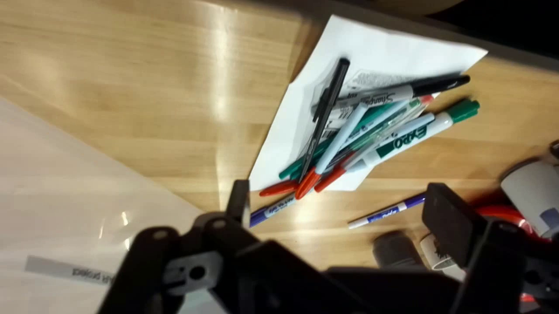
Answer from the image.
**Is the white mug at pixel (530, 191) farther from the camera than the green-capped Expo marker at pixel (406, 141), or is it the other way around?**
white mug

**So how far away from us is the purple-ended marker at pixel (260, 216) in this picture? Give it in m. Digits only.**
0.40

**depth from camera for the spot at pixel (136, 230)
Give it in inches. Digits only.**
14

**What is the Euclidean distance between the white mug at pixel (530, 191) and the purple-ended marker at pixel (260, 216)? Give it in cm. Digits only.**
39

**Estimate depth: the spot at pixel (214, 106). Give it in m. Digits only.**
0.25

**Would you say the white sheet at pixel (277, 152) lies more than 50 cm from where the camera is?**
No.

